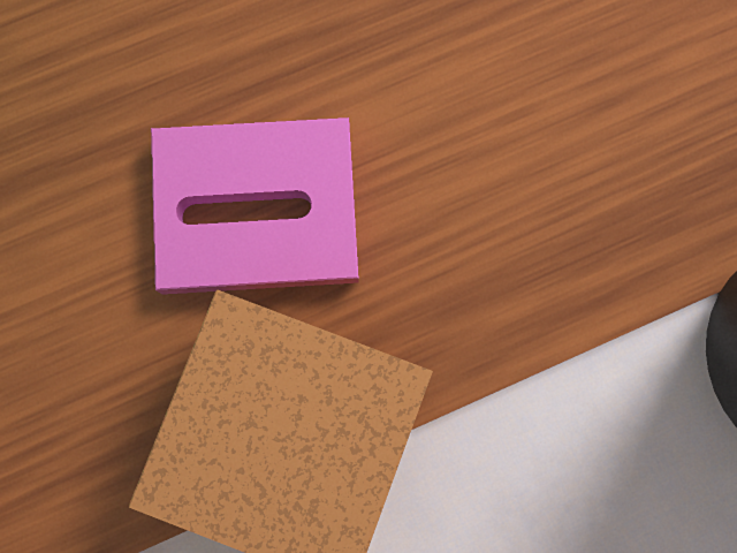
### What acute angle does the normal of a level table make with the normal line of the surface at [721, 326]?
90 deg

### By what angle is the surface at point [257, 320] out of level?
0 deg

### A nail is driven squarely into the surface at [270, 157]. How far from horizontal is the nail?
90 deg

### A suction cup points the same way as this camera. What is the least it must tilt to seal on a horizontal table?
9 deg

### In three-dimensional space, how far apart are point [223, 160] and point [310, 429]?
10.9 centimetres

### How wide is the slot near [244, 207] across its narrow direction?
1.1 centimetres

